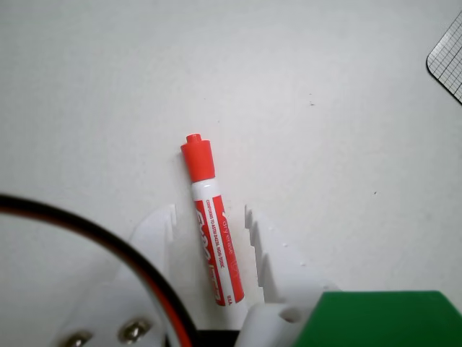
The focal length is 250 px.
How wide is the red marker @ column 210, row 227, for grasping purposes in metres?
approximately 0.018 meters
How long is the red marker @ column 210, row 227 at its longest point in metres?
approximately 0.113 meters
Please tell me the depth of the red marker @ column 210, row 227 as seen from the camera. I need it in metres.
approximately 0.160 meters
